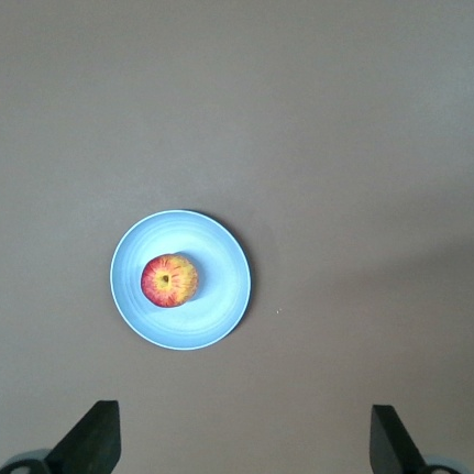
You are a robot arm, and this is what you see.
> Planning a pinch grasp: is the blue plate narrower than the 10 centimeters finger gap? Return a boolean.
false
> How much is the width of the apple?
7.3 centimeters
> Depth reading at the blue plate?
61.9 centimeters
